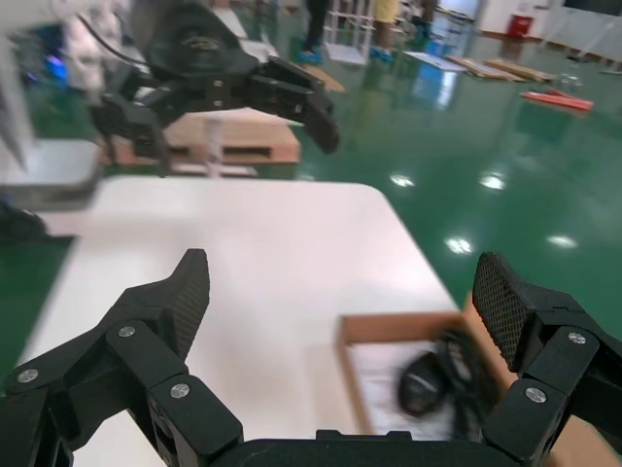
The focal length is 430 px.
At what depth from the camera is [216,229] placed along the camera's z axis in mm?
744

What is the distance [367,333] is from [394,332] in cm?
3.5

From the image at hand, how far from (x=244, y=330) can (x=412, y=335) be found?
22.2cm

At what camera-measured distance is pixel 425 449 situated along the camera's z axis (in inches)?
2.77

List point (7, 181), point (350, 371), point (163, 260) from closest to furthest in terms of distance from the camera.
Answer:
point (350, 371), point (163, 260), point (7, 181)

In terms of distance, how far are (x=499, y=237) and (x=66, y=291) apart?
212.7 cm

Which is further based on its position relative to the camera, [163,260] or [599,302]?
[599,302]

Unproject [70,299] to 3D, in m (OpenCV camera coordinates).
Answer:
(-0.331, 0.091, 0.585)

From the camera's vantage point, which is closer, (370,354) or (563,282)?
(370,354)

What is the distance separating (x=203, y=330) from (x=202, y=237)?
8.20 inches

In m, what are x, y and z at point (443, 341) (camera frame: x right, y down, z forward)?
(0.174, 0.141, 0.549)

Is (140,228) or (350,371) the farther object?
(140,228)

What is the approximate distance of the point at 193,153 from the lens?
8.316 feet

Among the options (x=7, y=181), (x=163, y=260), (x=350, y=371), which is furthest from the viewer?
(x=7, y=181)

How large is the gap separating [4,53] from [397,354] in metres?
1.818

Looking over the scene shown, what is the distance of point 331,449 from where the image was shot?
0.071 metres

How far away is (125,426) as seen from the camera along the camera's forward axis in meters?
0.445

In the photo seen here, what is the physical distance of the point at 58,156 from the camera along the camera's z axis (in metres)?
1.923

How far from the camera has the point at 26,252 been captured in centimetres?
176.8

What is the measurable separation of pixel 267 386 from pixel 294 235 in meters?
0.305

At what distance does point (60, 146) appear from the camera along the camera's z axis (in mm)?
1991

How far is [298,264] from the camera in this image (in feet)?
2.235

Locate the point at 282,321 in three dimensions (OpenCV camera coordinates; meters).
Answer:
(-0.039, 0.120, 0.580)
